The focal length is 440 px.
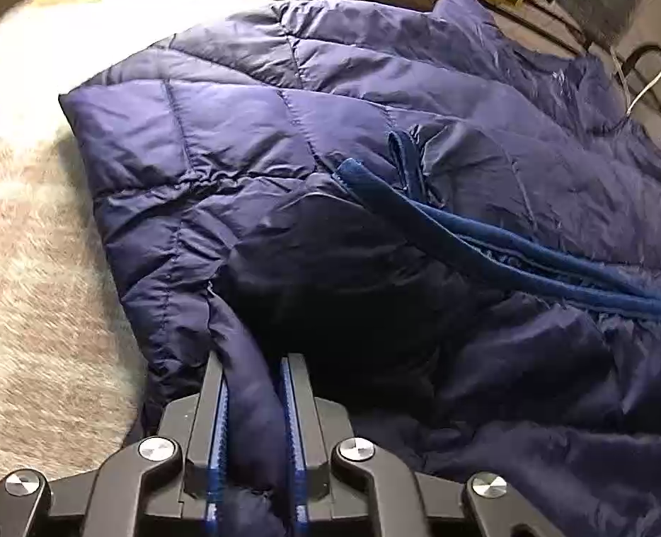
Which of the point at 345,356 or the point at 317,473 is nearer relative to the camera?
the point at 317,473

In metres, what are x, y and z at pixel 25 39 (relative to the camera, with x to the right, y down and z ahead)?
(-0.197, -0.157, 0.209)

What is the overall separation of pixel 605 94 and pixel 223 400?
1.426 ft

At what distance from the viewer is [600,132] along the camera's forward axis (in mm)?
314

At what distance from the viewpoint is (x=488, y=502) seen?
6.7 centimetres

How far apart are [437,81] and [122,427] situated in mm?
255

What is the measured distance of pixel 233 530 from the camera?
0.320 feet

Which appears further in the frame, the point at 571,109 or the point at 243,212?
the point at 571,109

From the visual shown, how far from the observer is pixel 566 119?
296 millimetres

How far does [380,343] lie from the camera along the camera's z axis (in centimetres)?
13.8

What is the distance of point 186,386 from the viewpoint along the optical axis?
4.82 inches

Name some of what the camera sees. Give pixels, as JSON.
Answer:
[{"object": "jacket", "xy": [393, 177]}]

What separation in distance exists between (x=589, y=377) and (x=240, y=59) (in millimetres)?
232

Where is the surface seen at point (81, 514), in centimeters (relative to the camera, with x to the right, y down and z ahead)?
(-4.2, 4.4, 5.8)

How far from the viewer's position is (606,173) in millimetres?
273

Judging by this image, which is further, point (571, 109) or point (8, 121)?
point (571, 109)

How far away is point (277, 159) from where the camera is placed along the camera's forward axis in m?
0.178

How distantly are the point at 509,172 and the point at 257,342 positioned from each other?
166mm
